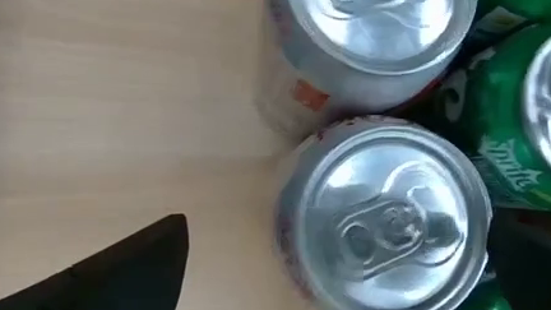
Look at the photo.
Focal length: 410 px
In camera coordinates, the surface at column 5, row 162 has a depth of 8.6 inches.
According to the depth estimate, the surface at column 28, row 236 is 8.6 inches from the camera.
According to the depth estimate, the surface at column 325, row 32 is 4.5 inches from the camera.
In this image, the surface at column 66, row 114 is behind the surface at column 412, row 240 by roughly 4.6 inches.
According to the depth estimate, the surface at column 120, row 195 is 8.8 inches from the camera.
